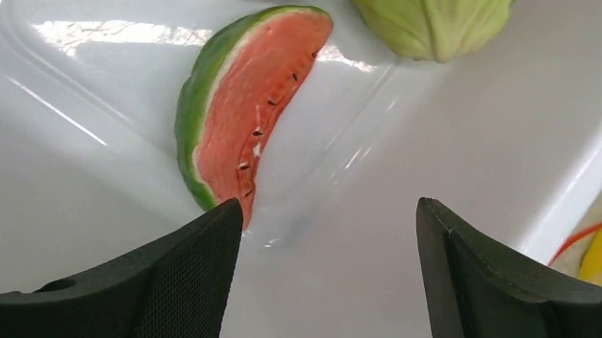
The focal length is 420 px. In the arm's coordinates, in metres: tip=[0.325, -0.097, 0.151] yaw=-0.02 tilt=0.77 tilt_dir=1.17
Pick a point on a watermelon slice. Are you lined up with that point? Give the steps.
Watermelon slice: pixel (259, 54)
Going straight down, the gripper lands at: (265, 149)
Offset right in the picture: about -0.007 m
Offset up in the picture: about 0.059 m
Picture right, in the arm's axes = (cos(yaw), sin(yaw)) = (cos(-0.02), sin(-0.02)) = (1.000, -0.020)
Picture up, in the arm's axes = (-sin(yaw), cos(yaw)) = (0.020, 1.000)
Move = offset right * picture right + offset up * picture up = -0.007 * (1.000, -0.020) + 0.059 * (0.020, 1.000) = (-0.006, 0.059) m
New position = tip + move = (0.325, -0.097) + (-0.006, 0.059) = (0.319, -0.038) m
Length of the move = sqrt((-0.006)^2 + 0.059^2) = 0.059 m
Lined up (within 0.02 m)? 0.059 >= 0.02, so no
